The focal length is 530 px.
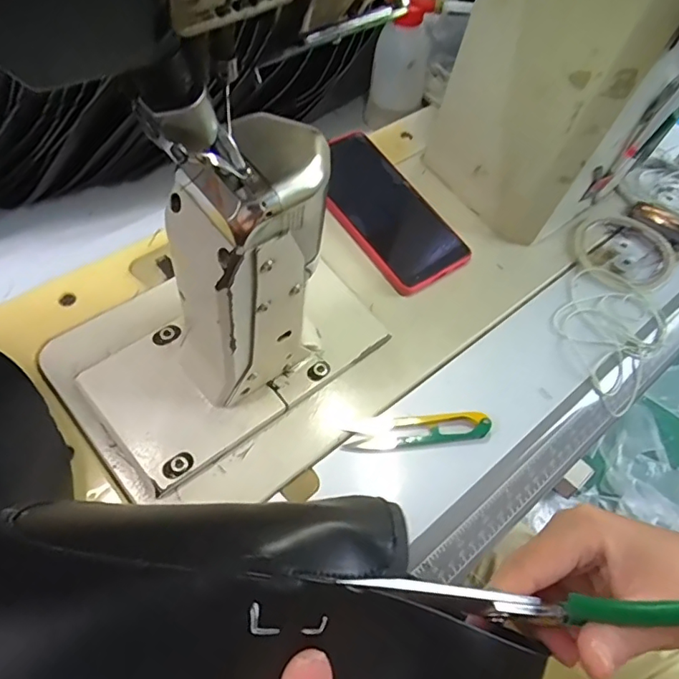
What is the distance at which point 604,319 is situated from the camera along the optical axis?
1.433ft

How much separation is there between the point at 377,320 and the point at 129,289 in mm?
187

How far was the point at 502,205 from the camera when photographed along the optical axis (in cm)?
45.7

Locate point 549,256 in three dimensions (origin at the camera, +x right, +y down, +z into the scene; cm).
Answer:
(18.9, -7.5, 47.3)

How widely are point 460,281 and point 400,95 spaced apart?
8.73 inches

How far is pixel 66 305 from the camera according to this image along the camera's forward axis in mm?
394

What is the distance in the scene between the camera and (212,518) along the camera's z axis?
0.200 m

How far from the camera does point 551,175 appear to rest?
0.406 m

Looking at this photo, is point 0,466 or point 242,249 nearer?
point 242,249

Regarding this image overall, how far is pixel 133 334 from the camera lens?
377 mm

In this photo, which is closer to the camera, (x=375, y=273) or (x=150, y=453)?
(x=150, y=453)

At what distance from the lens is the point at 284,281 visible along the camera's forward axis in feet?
0.906

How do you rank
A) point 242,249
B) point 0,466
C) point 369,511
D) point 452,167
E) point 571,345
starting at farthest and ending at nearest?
point 452,167
point 571,345
point 0,466
point 242,249
point 369,511

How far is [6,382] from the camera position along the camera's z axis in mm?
315

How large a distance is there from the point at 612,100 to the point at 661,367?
217 millimetres

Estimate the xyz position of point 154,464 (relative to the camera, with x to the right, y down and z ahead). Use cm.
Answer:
(-11.4, 7.8, 33.2)

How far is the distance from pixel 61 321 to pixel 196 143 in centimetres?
24.7

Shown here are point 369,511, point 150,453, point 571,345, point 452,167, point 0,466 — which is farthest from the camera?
point 452,167

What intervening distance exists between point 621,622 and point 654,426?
121.0cm

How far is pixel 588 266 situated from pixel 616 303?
1.73 inches

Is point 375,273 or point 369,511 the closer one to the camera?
point 369,511

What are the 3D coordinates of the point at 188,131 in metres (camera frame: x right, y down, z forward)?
(-0.052, -0.072, 0.192)

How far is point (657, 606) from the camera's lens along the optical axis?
0.644 feet
